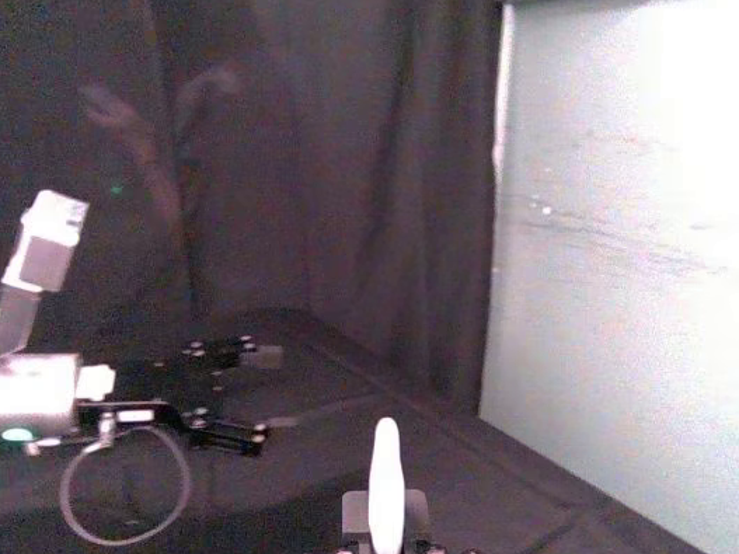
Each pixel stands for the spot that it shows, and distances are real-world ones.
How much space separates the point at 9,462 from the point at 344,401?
0.34 meters

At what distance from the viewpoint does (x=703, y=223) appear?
682mm

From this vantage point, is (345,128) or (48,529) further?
(345,128)

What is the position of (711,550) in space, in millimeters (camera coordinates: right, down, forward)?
(446, 357, 719)

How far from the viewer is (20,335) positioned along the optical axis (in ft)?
1.07

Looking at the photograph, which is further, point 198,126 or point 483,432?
point 198,126

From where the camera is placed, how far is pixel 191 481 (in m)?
0.48

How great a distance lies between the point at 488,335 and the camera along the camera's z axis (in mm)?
987

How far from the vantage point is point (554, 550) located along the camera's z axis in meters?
0.41

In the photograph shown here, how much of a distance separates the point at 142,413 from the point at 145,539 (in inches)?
4.33

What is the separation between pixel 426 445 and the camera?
1.799 feet

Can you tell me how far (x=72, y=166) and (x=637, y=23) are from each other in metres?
0.75

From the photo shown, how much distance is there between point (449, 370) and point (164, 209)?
0.55m

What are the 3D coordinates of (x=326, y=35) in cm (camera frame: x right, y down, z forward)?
(-6.4, -34.9, 81.0)

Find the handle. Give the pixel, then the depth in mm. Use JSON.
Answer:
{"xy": [384, 470], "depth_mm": 144}

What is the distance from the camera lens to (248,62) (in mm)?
785

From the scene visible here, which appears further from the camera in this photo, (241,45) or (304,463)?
(241,45)

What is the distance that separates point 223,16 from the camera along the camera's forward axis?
752mm
